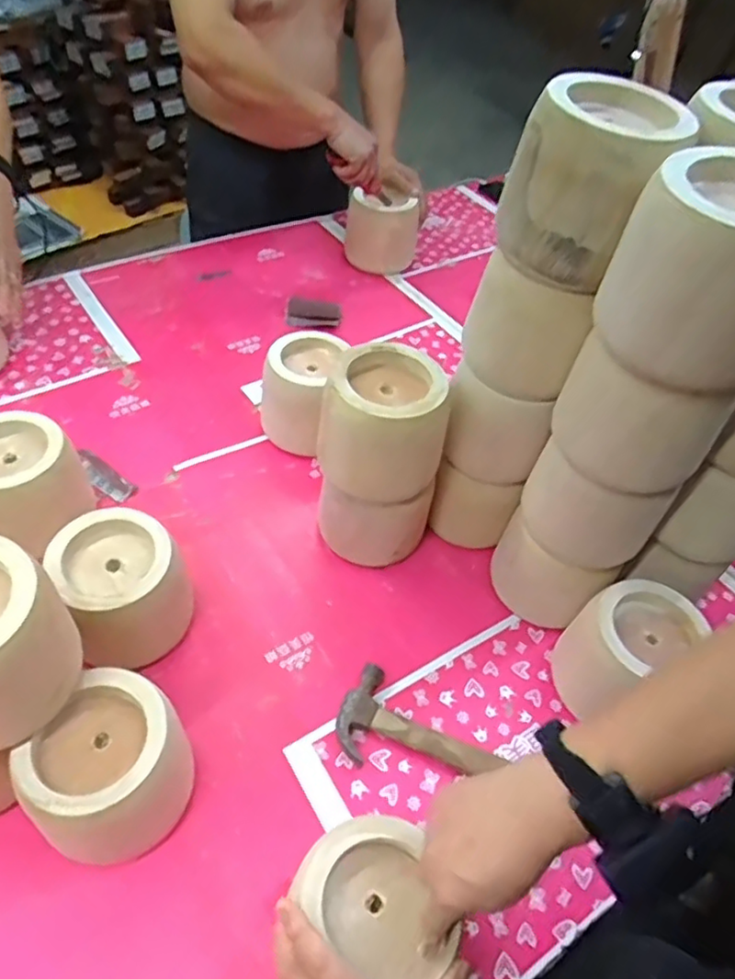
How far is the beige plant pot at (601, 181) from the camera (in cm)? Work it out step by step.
Edge pixels: (640, 85), (518, 268)
Real size ≈ 18.5 cm
Apparent size = √((640 − 518)² + (268 − 85)²) = 220 px
Focal length ≈ 640 px
Distance from the camera = focal length × real size / apparent size = 640 × 18.5 / 220 = 53.8 cm
